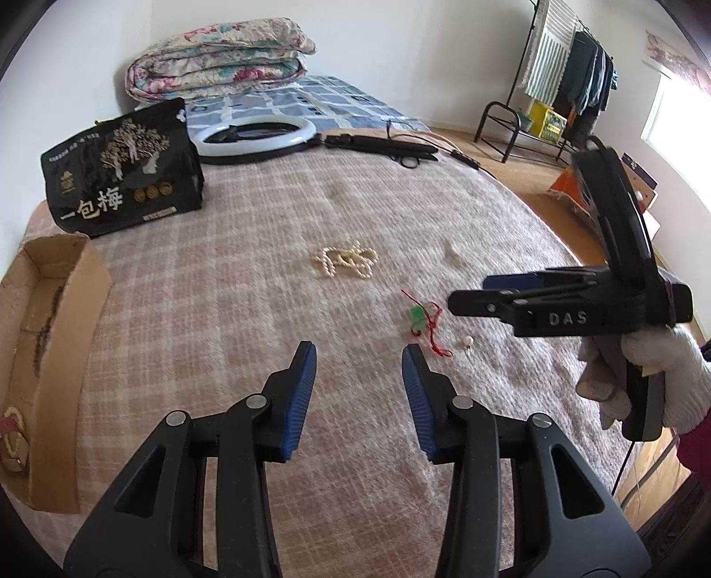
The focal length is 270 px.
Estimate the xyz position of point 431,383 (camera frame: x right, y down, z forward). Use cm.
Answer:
(2.6, 3.6, 8.8)

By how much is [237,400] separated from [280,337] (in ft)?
0.201

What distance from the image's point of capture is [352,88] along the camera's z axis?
1.002 m

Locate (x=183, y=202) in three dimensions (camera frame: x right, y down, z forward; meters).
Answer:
(-0.213, -0.096, 0.280)

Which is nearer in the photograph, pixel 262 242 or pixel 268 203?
pixel 262 242

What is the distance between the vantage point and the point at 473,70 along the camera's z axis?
1.442 meters

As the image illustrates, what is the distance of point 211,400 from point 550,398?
29.6 centimetres

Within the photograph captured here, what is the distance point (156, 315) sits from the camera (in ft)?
0.650

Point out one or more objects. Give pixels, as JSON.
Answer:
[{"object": "cardboard box", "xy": [58, 337]}]

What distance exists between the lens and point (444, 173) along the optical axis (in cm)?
45.4

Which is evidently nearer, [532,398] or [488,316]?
[488,316]

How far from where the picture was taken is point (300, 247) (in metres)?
0.277

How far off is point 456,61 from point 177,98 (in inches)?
77.82

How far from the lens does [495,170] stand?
1417 mm

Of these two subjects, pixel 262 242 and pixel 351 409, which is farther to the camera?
pixel 262 242

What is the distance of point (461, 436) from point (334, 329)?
0.163 meters

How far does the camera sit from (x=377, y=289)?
0.255m

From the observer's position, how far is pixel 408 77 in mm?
1404
